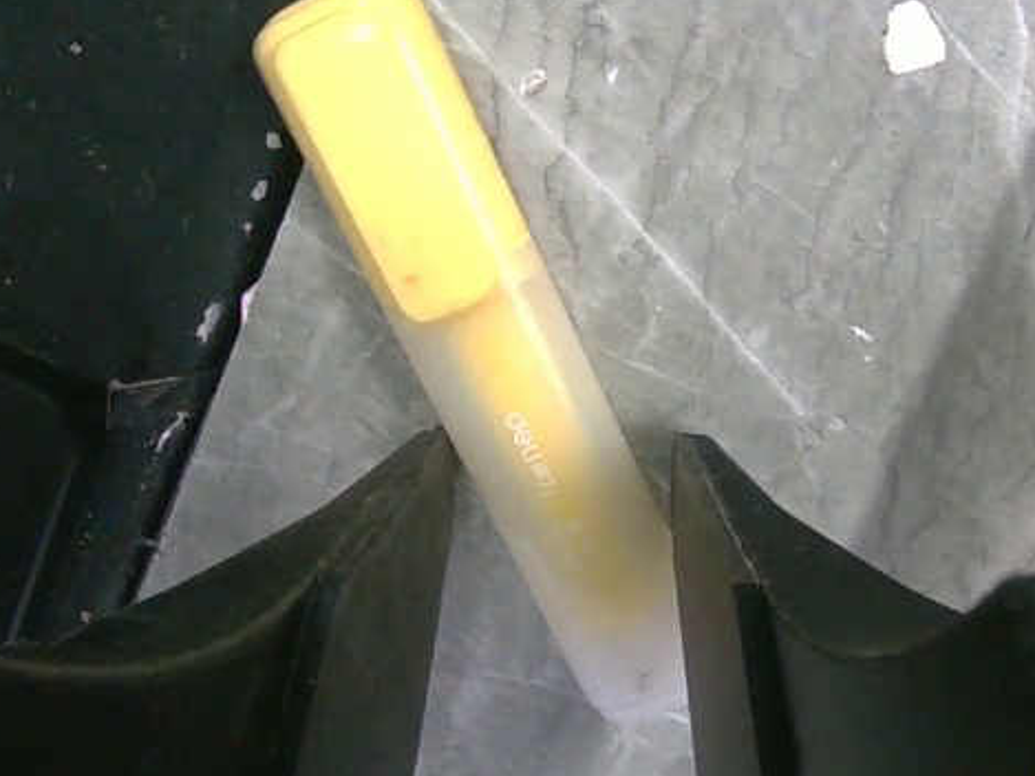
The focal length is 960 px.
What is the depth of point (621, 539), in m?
0.145
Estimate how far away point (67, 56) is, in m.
0.135
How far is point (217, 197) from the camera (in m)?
0.142
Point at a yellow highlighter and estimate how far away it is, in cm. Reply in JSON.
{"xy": [351, 54], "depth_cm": 12.4}
